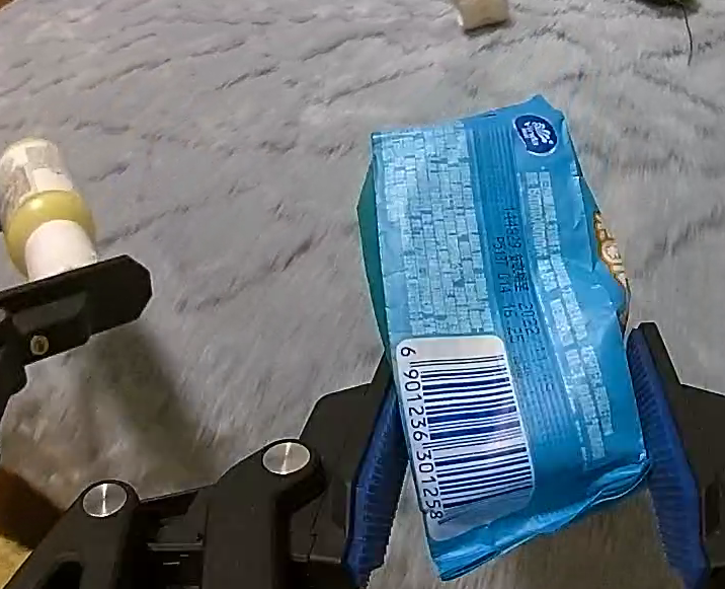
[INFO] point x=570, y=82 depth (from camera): 253 mm
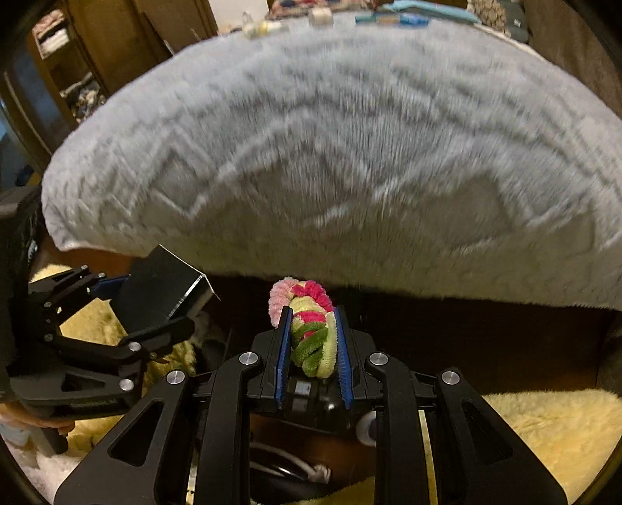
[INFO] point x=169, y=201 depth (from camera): 167 mm
